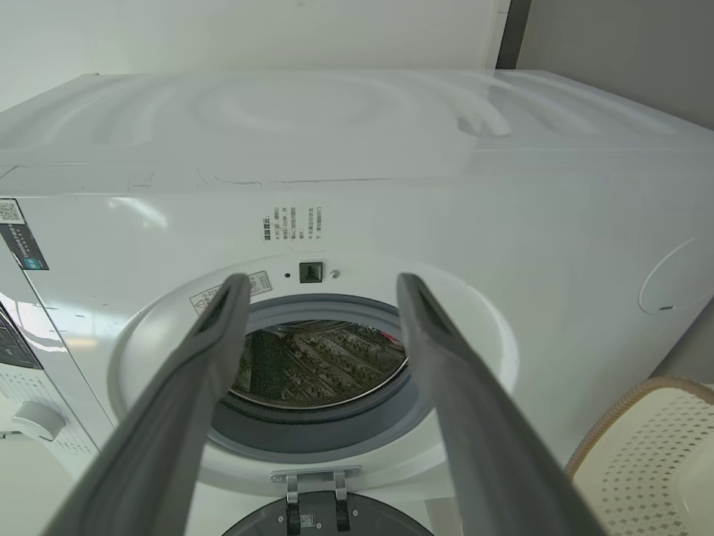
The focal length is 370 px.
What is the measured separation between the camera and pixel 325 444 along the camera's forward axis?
575 mm

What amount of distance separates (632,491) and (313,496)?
440 mm

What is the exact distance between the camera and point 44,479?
1.147 m

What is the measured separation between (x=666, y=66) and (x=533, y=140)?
0.312 meters

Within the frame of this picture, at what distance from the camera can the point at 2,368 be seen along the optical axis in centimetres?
35.6

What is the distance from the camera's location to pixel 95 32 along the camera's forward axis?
656 mm

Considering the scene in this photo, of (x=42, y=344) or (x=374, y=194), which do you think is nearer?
(x=374, y=194)

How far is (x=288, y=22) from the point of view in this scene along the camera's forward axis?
71.9 centimetres

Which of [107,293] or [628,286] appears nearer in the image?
[107,293]

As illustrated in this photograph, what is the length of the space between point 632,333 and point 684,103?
30.3 cm

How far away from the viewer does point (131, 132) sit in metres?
0.352

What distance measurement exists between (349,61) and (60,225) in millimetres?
691

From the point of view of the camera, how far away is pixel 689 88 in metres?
0.489

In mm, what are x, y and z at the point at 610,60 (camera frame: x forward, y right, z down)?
(605, 396, -324)

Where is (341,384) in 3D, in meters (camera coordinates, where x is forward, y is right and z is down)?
(0.648, -0.027, 0.201)

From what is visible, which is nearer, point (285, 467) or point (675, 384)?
point (675, 384)

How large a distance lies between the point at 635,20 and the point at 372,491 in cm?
81.9

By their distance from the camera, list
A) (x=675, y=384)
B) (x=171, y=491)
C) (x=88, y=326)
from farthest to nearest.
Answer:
(x=675, y=384) → (x=88, y=326) → (x=171, y=491)

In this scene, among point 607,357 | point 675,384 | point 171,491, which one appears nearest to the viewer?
point 171,491

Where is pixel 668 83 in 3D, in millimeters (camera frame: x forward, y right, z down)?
(515, 412, -245)

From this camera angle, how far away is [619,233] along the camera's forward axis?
36.0 cm

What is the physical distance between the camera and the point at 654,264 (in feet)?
1.292

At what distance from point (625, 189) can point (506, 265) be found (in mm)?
112
